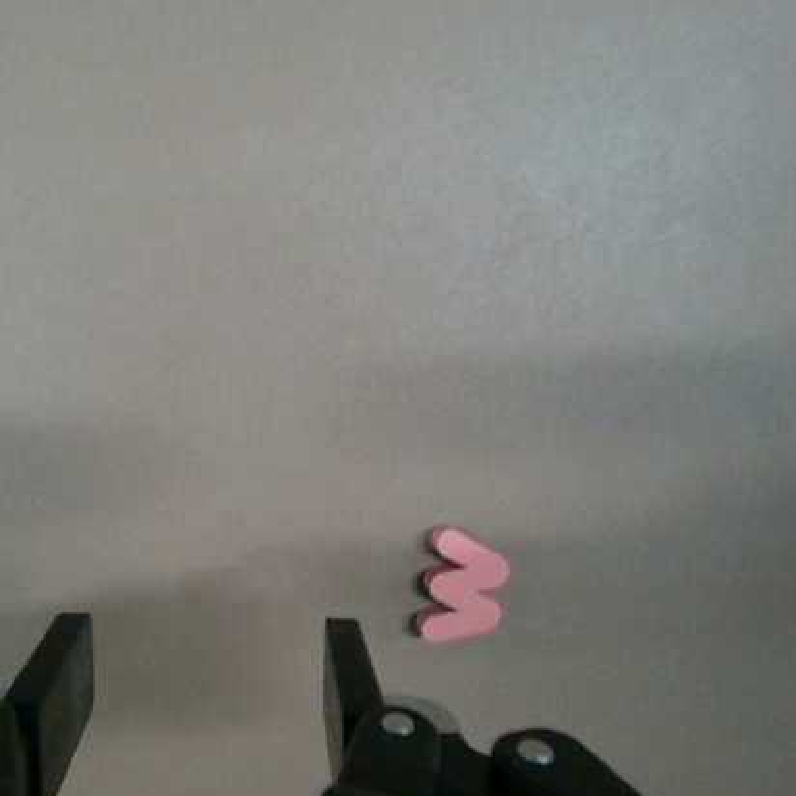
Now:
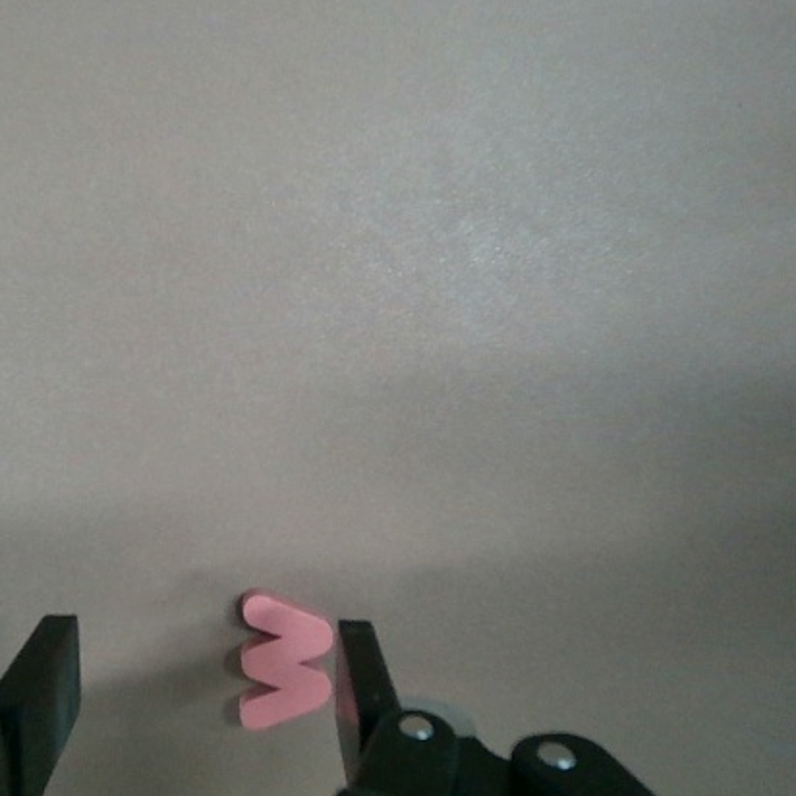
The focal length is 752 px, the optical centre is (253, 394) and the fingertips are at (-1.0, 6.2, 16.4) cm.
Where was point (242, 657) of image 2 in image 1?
[427, 580]
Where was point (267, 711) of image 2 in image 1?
[444, 628]
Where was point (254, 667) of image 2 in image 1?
[437, 590]
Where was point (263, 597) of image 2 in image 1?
[455, 533]
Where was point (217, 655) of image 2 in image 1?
[401, 576]
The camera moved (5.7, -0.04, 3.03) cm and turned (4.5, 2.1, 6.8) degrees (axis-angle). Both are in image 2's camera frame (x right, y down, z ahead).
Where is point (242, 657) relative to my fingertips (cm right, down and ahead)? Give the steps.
In image 1: (427, 580)
Lens distortion: small
With the camera's turn undone = (427, 580) rotated by (-4.5, -2.1, -6.8) degrees = (426, 621)
Parallax in x = 426 - 242 = 184 px
Pixels from centre = 426 - 253 = 173 px
Depth = (focal length * move right - pixels from centre * move ahead) / parallax = (752 * 5.7 - 173 * 3.03) / 184 = (4286.4 - 524.19) / 184 = 3762.21 / 184 = 20.4 cm
Right of the camera = (x - centre x) * depth / focal length = (242 - 253) * 20.4 / 752 = -0.3 cm
Down from the camera = (y - centre y) * depth / focal length = (657 - 394) * 20.4 / 752 = 7.1 cm
Offset = (right, down, depth) - fingertips = (-0.3, 7.1, 20.4) - (-1.0, 6.2, 16.4) = (0.7, 0.9, 4.0) cm
Between the fingers? no
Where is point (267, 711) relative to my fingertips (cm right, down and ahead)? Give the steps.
In image 1: (444, 628)
Lens distortion: small
With the camera's turn undone = (444, 628) rotated by (-4.5, -2.1, -6.8) degrees = (450, 668)
Parallax in x = 450 - 267 = 183 px
Pixels from centre = 450 - 253 = 197 px
Depth = (focal length * move right - pixels from centre * move ahead) / parallax = (752 * 5.7 - 197 * 3.03) / 183 = (4286.4 - 596.91) / 183 = 3689.49 / 183 = 20.2 cm
Right of the camera = (x - centre x) * depth / focal length = (267 - 253) * 20.2 / 752 = 0.4 cm
Down from the camera = (y - centre y) * depth / focal length = (711 - 394) * 20.2 / 752 = 8.5 cm
Offset = (right, down, depth) - fingertips = (0.4, 8.5, 20.2) - (-1.0, 6.2, 16.4) = (1.4, 2.3, 3.8) cm
Between the fingers? no
